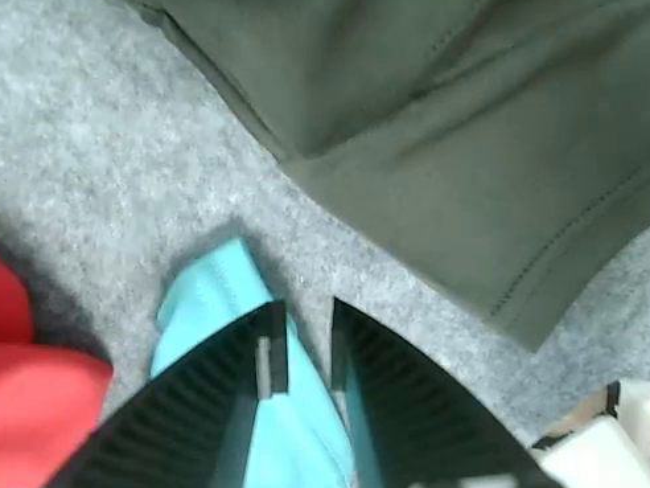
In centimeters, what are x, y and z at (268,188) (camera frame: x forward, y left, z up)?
(17.7, 1.7, 1.7)

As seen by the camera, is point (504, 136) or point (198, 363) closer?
point (198, 363)

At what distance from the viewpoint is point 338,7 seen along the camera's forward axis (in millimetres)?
153

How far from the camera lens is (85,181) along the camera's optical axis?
0.170 meters

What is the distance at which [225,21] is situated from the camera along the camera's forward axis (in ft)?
0.499

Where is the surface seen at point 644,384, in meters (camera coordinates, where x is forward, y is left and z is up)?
(0.220, -0.115, -0.050)

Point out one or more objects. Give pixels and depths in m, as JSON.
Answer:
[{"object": "teal cloth", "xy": [284, 456], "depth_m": 0.192}]

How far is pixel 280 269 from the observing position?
0.190 metres

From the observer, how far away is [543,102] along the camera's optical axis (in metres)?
0.171

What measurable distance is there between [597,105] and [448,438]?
4.87 inches

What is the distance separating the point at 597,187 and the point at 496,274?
0.041 metres

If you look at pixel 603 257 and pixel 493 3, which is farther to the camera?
pixel 603 257

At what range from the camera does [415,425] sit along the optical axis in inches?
3.72

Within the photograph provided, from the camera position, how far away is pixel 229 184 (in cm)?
17.5

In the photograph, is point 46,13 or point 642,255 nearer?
point 46,13

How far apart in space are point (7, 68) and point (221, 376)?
0.104 meters

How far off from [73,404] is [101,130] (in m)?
0.081

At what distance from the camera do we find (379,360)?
113 millimetres
